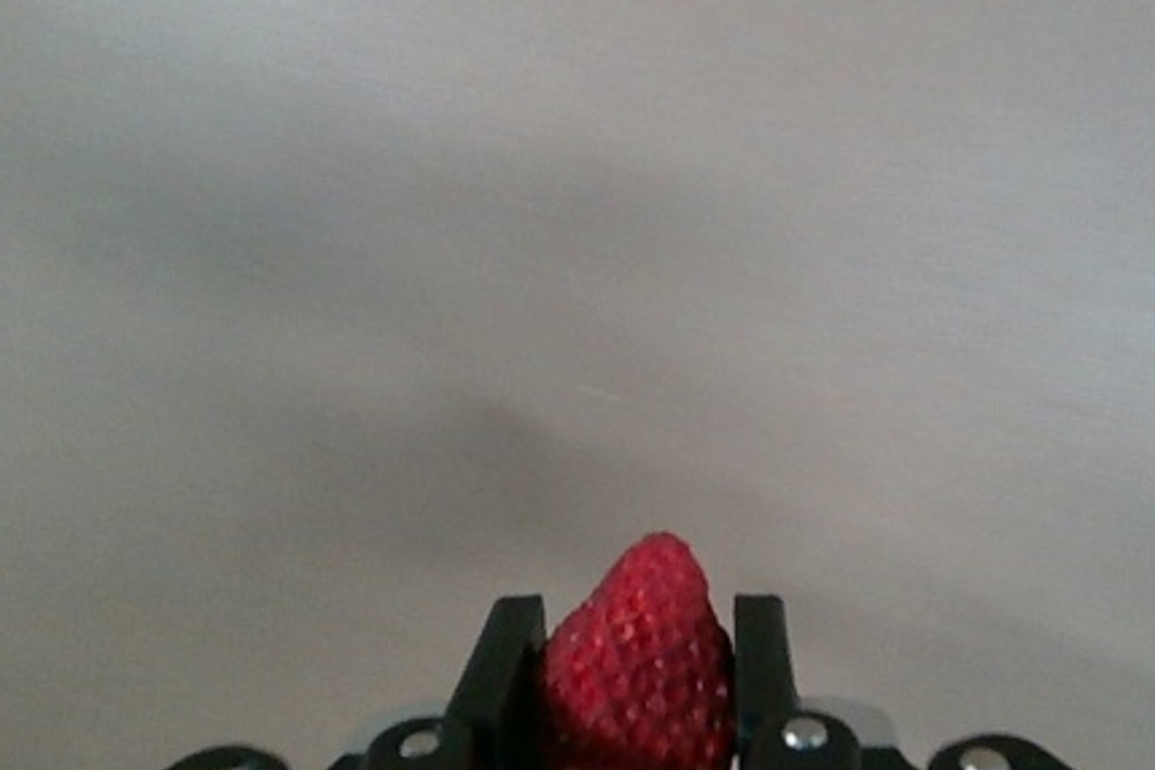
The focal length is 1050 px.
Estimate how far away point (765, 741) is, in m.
0.116
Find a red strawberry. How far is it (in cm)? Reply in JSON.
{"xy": [636, 671], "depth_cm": 13.5}
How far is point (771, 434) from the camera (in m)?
0.228
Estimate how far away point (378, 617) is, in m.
0.235
